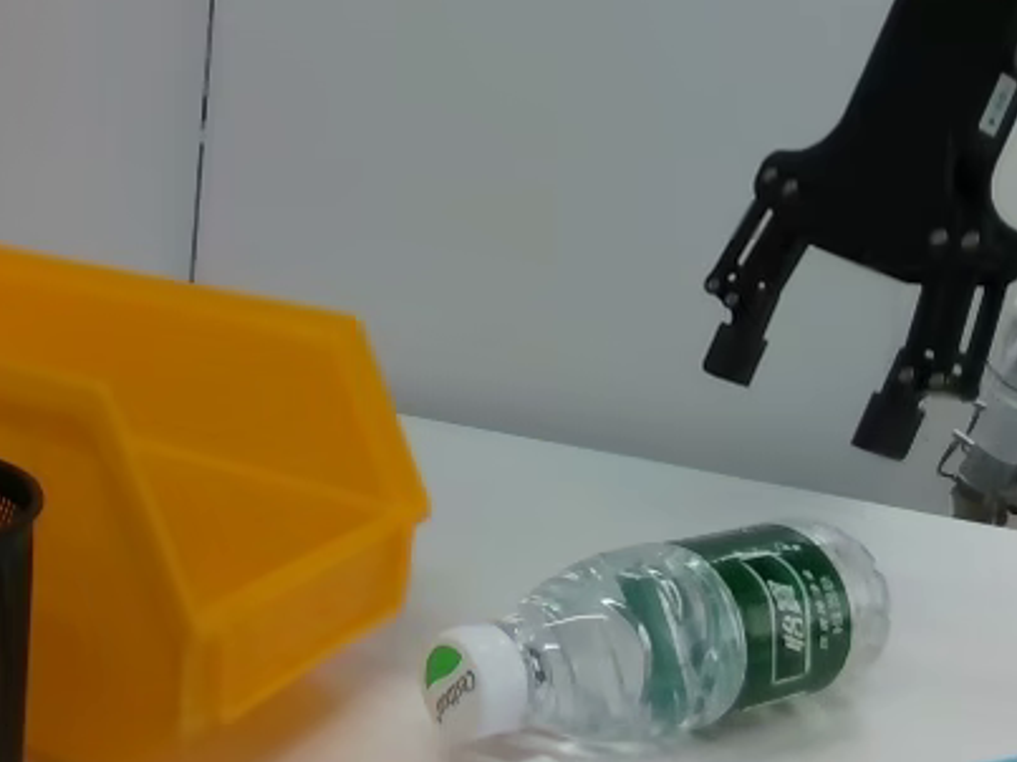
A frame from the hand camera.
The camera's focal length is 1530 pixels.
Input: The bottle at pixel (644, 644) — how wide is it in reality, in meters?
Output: About 0.056m across.
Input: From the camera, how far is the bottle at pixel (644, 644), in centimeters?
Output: The bottle at pixel (644, 644) sits about 45.8cm away.
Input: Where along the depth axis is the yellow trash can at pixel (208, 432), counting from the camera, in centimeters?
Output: The depth is 54.6cm.
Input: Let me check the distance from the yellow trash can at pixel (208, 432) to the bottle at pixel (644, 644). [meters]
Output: Around 0.174m, point to point.
